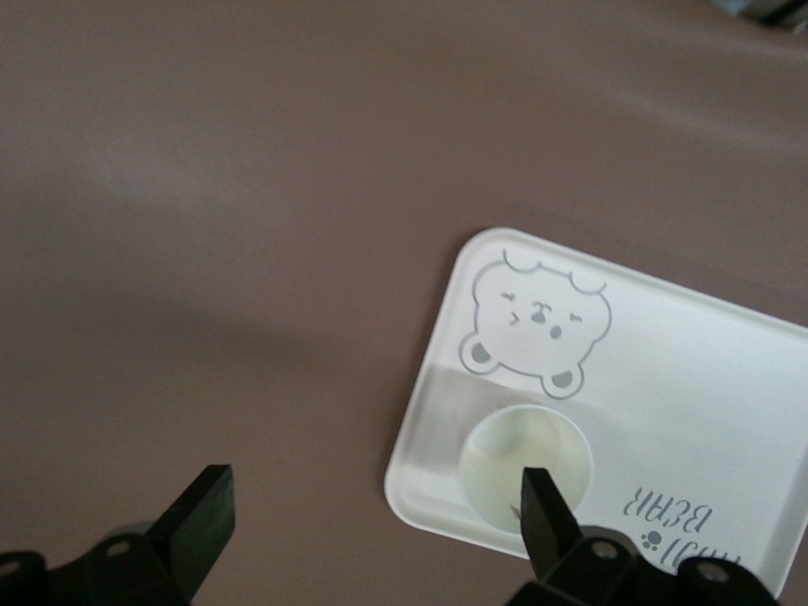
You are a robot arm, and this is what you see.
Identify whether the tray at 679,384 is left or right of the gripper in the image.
right
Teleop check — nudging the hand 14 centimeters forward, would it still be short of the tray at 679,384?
yes
